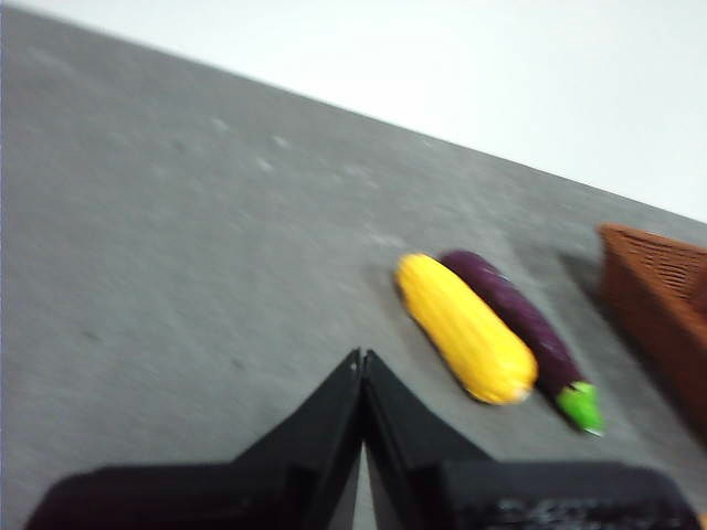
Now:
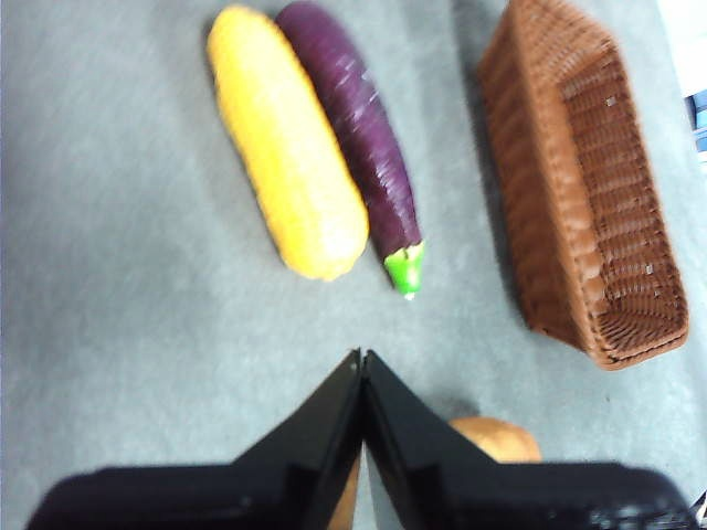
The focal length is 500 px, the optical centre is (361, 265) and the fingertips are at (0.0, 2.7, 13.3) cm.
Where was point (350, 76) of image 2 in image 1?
[493, 276]
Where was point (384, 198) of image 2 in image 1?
[544, 349]
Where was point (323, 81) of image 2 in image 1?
[475, 282]
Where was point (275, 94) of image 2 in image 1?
[445, 285]
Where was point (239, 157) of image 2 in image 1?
[424, 332]
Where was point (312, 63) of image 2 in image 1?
[465, 275]
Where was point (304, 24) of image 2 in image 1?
[455, 257]
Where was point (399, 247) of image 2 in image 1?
[565, 384]
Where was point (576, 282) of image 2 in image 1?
out of view
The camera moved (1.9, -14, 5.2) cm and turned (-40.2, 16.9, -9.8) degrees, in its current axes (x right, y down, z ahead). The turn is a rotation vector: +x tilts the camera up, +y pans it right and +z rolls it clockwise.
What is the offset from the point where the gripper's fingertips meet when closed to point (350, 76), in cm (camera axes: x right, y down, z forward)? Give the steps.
In image 1: (493, 276)
Lens distortion: small
Without the rotation = (493, 276) rotated by (40.2, -16.9, 9.8) degrees = (382, -115)
Shift in y = -115 - 76 = -191 px
Pixels from centre = -115 - 265 = -380 px
Depth = (focal length × move down - pixels from centre × move ahead) / shift = (500 × (-14) - (-380) × 5.2) / (-191) = (-7000 - (-1976)) / (-191) = -5024 / (-191) = 26.3 cm
Right of the camera = (x - centre x) × depth / focal length = (350 - 361) × 26.3 / 500 = -0.6 cm
Down from the camera = (y - centre y) × depth / focal length = (76 - 265) × 26.3 / 500 = -9.9 cm
From the fingertips = (right, down, depth) - fingertips = (-0.6, -9.9, 26.3) - (0.0, 2.7, 13.3) = (-0.6, -12.6, 13.0) cm
Is that point where the fingertips would close? no
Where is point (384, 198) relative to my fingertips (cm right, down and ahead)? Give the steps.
In image 1: (544, 349)
Lens distortion: small
Without the rotation = (544, 349) rotated by (40.2, -16.9, 9.8) degrees = (411, -5)
Shift in y = -5 - 198 = -203 px
Pixels from centre = -5 - 265 = -270 px
Depth = (focal length × move down - pixels from centre × move ahead) / shift = (500 × (-14) - (-270) × 5.2) / (-203) = (-7000 - (-1404)) / (-203) = -5596 / (-203) = 27.6 cm
Right of the camera = (x - centre x) × depth / focal length = (384 - 361) × 27.6 / 500 = 1.3 cm
Down from the camera = (y - centre y) × depth / focal length = (198 - 265) × 27.6 / 500 = -3.7 cm
From the fingertips = (right, down, depth) - fingertips = (1.3, -3.7, 27.6) - (0.0, 2.7, 13.3) = (1.3, -6.4, 14.3) cm
Is that point where the fingertips would close? no
